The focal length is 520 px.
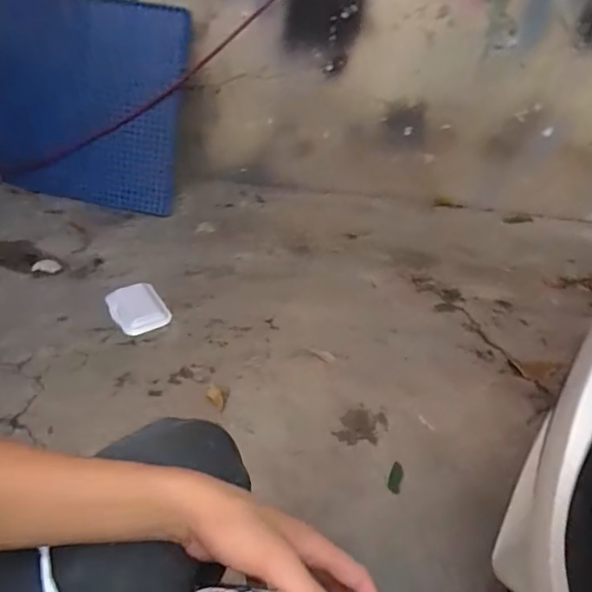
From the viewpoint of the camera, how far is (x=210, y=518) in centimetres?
32.0

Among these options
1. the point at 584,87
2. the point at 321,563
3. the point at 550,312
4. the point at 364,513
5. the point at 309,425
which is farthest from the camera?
the point at 584,87

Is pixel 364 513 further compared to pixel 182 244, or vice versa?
pixel 182 244

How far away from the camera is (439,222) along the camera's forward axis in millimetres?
1528

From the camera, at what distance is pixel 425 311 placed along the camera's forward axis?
1.294 m

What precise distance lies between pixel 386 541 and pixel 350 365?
0.366 metres

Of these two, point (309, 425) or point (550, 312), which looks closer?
point (309, 425)

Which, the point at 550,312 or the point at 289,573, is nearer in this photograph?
the point at 289,573

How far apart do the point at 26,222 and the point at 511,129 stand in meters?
1.401

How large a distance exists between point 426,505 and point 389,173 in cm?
102.9

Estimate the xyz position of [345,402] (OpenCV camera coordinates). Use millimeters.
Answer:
(101, 216, 1057)

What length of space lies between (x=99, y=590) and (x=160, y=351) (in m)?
0.778

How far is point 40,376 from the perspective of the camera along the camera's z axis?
106.6 cm

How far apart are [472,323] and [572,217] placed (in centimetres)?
63.5

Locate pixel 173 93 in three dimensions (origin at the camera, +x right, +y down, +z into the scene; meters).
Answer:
(-0.337, -0.559, 1.428)

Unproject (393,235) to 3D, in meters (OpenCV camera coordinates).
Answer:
(0.281, -0.174, 1.498)

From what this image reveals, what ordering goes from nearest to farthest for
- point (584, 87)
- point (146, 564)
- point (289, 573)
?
point (289, 573), point (146, 564), point (584, 87)

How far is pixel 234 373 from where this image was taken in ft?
3.592

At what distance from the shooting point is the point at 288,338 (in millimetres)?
1176

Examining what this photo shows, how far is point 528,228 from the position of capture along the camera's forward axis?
1.540m

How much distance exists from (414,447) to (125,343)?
646mm

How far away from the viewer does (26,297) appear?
46.81 inches

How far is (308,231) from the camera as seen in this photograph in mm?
1497
